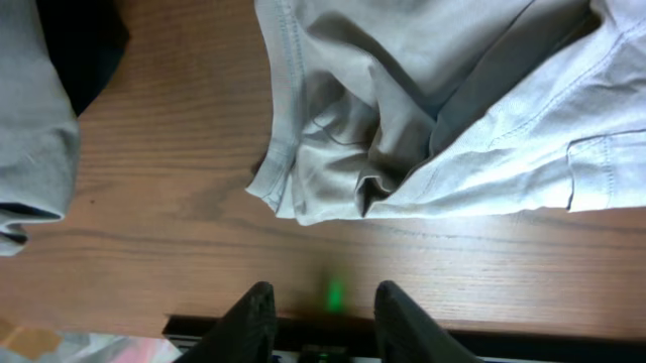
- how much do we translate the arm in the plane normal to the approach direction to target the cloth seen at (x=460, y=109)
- 0.062 meters to the right; 0.037 meters up
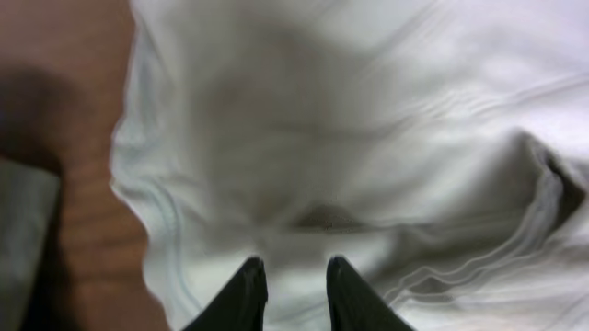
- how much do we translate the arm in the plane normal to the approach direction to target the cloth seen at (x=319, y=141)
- 0.012 meters to the right; 0.018 meters up
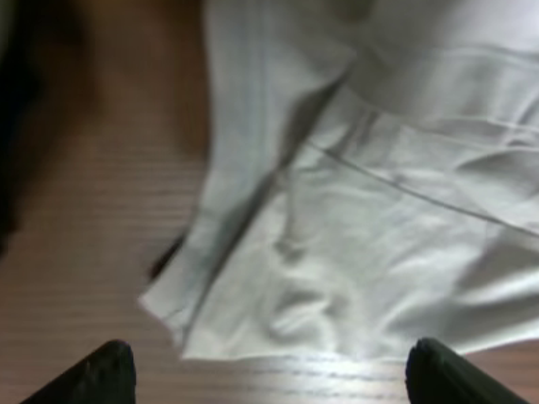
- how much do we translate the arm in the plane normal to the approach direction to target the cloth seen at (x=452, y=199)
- 0.068 meters to the right; 0.002 meters up
